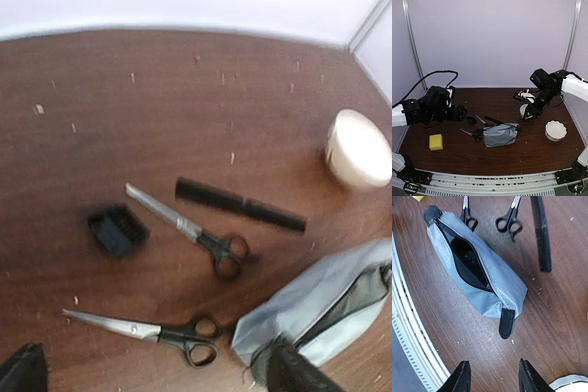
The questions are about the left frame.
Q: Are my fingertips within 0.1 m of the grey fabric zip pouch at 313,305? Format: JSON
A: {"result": false}
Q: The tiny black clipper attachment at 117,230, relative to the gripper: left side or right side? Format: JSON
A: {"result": "left"}
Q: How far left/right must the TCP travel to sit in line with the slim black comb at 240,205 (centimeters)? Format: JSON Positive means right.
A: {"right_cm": 9.5}
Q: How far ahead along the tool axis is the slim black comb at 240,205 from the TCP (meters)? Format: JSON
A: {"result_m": 0.258}
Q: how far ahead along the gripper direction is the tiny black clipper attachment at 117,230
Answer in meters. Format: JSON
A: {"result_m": 0.202}
